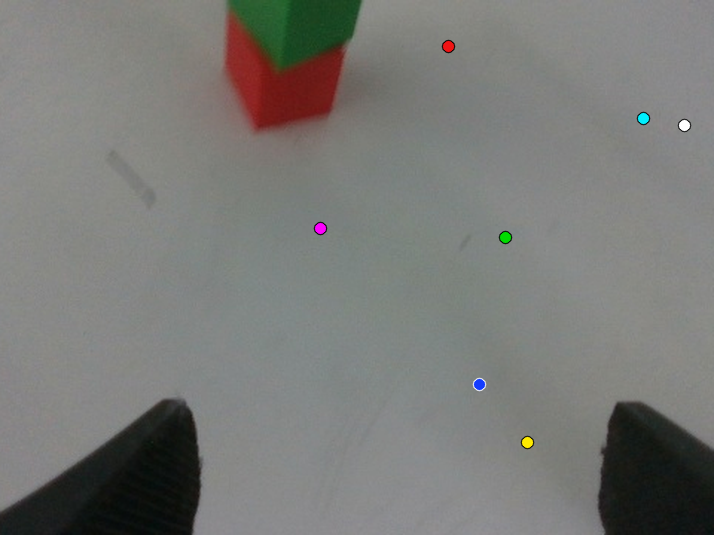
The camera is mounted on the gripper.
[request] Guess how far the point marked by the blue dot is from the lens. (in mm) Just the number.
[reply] 369
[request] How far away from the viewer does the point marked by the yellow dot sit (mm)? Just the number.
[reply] 359
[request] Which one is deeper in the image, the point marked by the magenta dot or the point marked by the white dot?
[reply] point marked by the white dot
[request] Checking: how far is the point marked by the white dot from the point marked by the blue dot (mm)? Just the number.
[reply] 289
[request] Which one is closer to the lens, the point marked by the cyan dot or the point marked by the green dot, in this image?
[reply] point marked by the green dot
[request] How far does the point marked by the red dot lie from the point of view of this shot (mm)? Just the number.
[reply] 483
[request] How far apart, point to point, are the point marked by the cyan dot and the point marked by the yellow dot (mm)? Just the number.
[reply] 280
